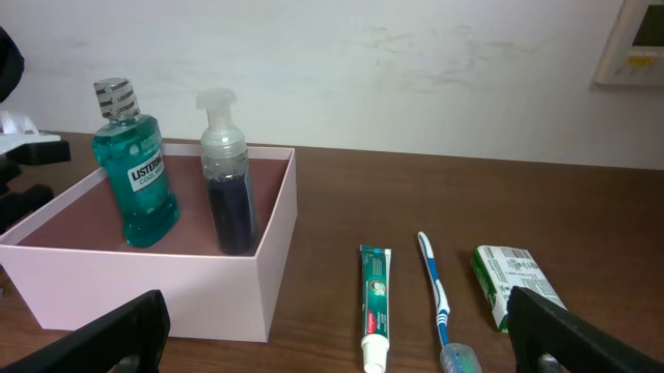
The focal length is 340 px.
Tell me whether the toothpaste at (x=375, y=299) is left or right of the end effector. Right
Along the tool's pointing axis, how far past the tip is the toothpaste at (x=375, y=299)? Measure in inches. No need to be exact. Spell it out. Six inches
